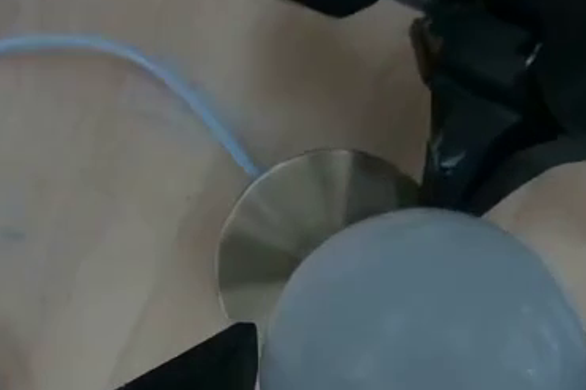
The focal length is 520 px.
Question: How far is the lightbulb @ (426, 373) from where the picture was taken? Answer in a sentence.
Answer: That's 83 mm.

